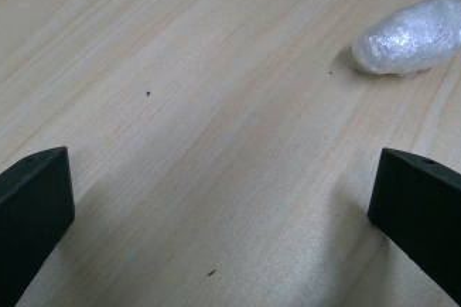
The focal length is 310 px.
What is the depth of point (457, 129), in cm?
11.1
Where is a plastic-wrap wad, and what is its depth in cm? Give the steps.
Position in the image: (417, 38)
Opposite edges: (411, 6), (436, 63)
Apparent size = √((436 − 411)² + (63 − 6)²) = 62 px
Actual size ≈ 2.3 cm
Depth = focal length × actual size ÷ apparent size = 310 × 2.3 ÷ 62 = 11.5 cm
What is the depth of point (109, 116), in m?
0.114
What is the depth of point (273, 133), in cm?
11.0
